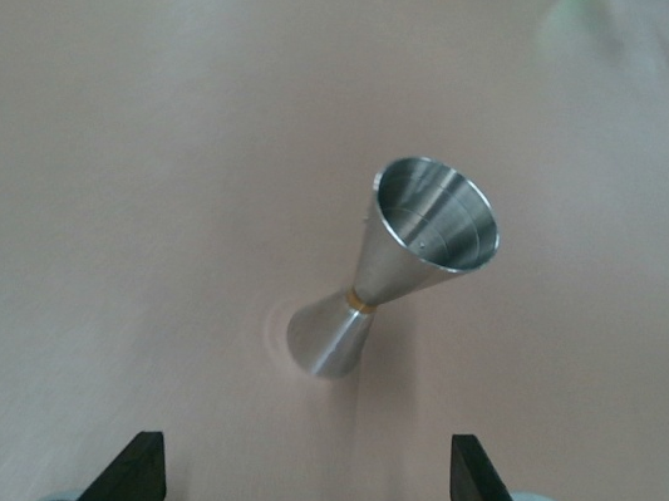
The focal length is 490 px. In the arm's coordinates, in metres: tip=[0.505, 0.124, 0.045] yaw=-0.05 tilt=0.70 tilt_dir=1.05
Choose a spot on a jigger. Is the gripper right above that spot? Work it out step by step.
Jigger: at (429, 231)
Going straight down, the gripper lands at: (274, 463)
Offset right in the picture: about 0.036 m
Offset up in the picture: about 0.072 m
Picture right, in the arm's axes = (cos(yaw), sin(yaw)) = (cos(-0.05), sin(-0.05)) = (0.999, -0.050)
Picture up, in the arm's axes = (-sin(yaw), cos(yaw)) = (0.050, 0.999)
Move = offset right * picture right + offset up * picture up = 0.036 * (0.999, -0.050) + 0.072 * (0.050, 0.999) = (0.040, 0.070) m
Target = tip + move = (0.505, 0.124) + (0.040, 0.070) = (0.545, 0.194) m
Length of the move = sqrt(0.040^2 + 0.070^2) = 0.081 m
Lined up (within 0.02 m)? 0.081 >= 0.02, so no
